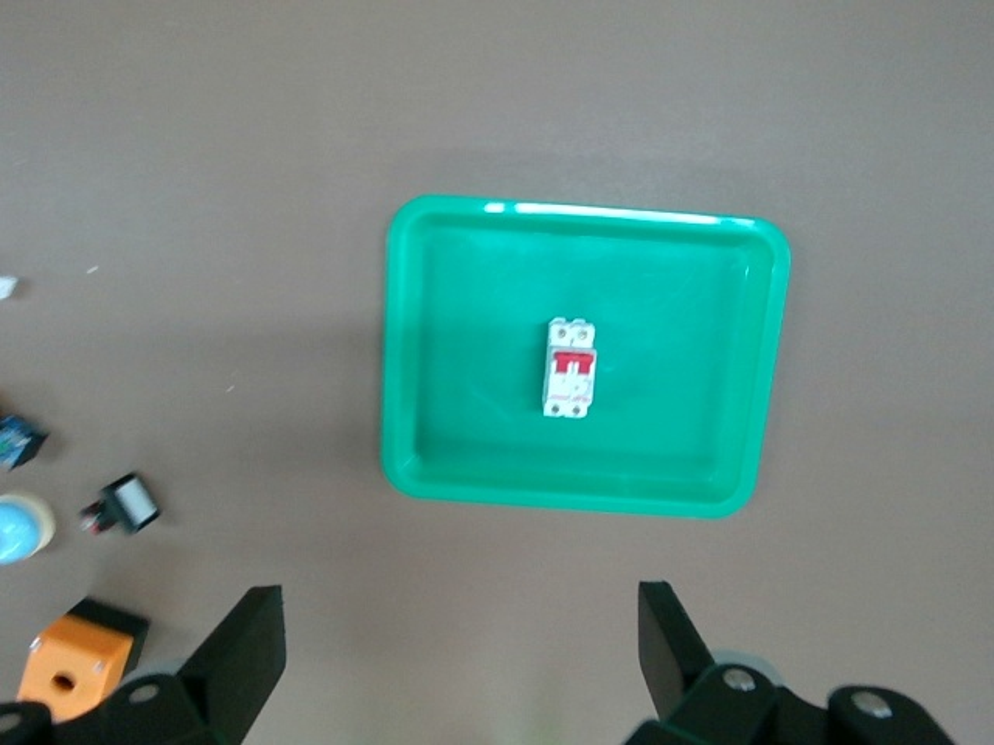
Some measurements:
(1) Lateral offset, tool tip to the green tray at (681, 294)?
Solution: right: 17.2 cm
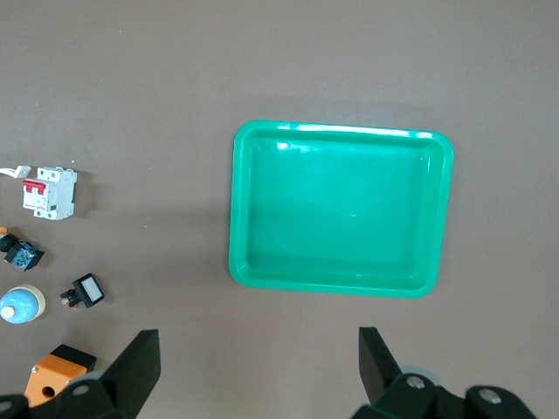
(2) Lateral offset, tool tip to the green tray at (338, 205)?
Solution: right: 10.7 cm
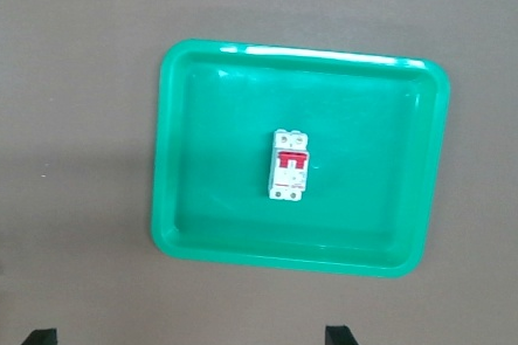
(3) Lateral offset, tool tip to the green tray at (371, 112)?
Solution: right: 19.6 cm
